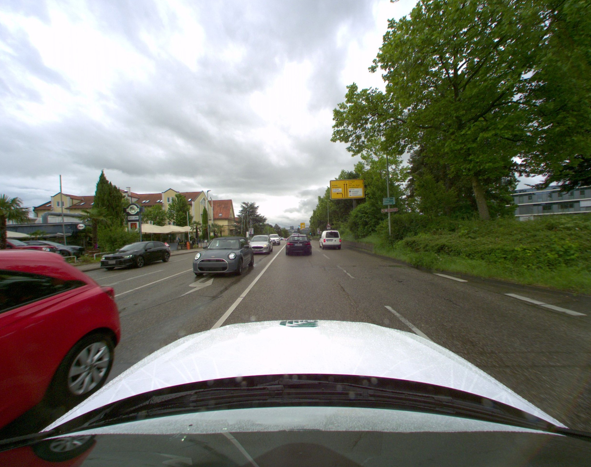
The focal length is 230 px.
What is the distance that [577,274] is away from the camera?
544 cm

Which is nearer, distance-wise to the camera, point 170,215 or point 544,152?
point 544,152

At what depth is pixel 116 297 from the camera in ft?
8.44

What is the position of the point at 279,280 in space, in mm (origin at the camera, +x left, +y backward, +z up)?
(488, -7380, -1463)

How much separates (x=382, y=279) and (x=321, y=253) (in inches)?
374

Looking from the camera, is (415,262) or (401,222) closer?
(415,262)

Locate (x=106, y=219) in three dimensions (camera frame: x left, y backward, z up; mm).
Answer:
(13958, -17281, 1031)

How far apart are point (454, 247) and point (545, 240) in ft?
8.55

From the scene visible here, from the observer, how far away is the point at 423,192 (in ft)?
47.9

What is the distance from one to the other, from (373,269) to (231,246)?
5740 mm

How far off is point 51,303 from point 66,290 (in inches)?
7.8

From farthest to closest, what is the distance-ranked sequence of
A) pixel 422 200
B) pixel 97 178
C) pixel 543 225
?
pixel 97 178 → pixel 422 200 → pixel 543 225

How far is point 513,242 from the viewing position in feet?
24.1

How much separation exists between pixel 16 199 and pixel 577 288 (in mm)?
21897

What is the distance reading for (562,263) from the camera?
20.2 ft

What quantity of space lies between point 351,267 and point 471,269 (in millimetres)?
4135

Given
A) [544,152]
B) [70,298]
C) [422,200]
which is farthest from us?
[422,200]

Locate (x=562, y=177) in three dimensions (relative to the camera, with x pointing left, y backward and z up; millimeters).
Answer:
(-18371, -16014, 3828)

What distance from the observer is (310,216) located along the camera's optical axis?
260 feet

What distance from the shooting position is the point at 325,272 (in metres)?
8.88

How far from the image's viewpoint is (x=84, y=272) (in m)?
2.34

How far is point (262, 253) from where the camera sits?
57.4ft

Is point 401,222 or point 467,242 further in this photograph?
point 401,222
